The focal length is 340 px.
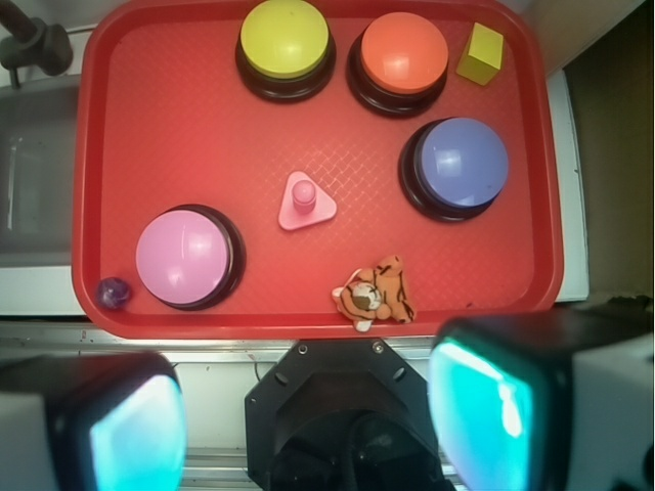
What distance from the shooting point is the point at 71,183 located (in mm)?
280

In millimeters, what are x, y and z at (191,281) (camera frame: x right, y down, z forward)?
(-86, 23, 242)

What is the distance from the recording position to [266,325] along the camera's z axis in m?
0.262

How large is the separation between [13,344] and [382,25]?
40.9 centimetres

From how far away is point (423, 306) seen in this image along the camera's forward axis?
278mm

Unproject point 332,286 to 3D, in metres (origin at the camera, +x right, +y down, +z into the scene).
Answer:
(0.017, 0.030, 0.277)

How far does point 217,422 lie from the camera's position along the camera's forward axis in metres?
0.273

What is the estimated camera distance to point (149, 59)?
28.6 cm

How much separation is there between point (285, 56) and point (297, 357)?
0.235 m

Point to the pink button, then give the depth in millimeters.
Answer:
[184,256], 241 millimeters

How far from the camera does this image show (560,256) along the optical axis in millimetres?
270

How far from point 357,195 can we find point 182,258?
0.480 feet

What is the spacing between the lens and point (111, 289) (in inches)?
9.85

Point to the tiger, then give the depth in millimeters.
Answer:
(373, 295), 256 millimeters

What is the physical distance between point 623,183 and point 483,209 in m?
0.122

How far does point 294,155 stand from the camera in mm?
283
